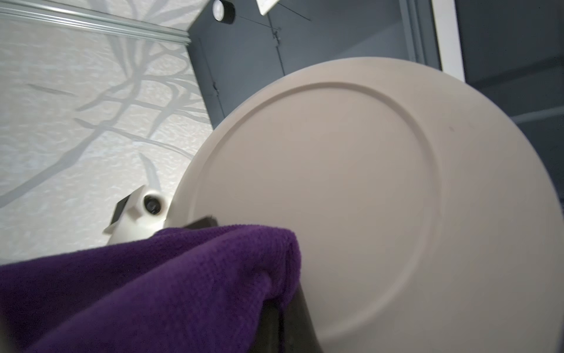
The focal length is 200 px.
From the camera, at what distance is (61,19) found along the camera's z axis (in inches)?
18.25

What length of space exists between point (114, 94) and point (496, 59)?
2.487m

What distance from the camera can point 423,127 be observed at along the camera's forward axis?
105 mm

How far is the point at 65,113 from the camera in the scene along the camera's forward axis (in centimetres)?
46.5

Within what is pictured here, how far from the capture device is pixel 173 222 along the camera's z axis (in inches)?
6.60

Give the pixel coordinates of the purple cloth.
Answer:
(152, 290)

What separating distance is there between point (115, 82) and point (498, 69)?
2.490 m

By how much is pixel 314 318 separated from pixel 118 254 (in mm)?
89

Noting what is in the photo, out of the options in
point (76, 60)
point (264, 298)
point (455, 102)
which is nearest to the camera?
point (264, 298)

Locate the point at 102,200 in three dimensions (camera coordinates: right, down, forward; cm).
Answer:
(-45.0, 5.9, 49.7)

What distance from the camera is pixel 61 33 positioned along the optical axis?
47.1cm

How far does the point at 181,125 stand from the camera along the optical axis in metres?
0.667

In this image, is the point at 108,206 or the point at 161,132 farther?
the point at 161,132

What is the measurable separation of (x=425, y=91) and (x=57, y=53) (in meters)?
0.738

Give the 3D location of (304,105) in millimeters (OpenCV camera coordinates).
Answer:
(18, -51, 154)

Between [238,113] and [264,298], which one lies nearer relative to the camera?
[264,298]

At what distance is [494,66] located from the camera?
1582 millimetres

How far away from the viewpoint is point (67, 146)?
0.462 meters
